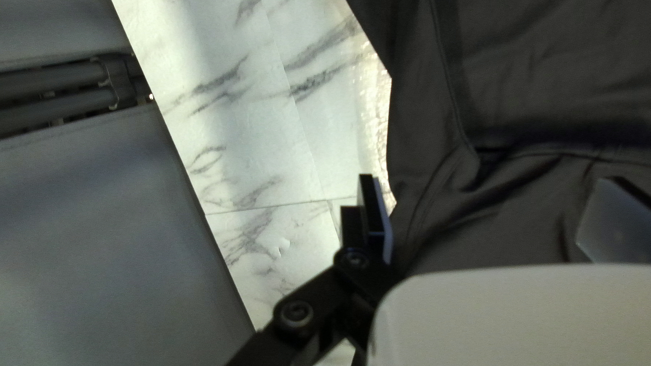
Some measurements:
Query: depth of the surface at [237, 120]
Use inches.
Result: Approximately 13.3 in.
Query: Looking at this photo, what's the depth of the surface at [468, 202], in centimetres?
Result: It's about 26.0 cm away.
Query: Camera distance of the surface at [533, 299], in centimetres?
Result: Roughly 7.1 cm.
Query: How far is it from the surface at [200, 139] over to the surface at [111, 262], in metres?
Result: I'd say 0.143 m.
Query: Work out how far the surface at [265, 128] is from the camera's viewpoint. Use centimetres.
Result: Its depth is about 32.9 cm.
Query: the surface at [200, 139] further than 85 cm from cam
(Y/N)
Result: N
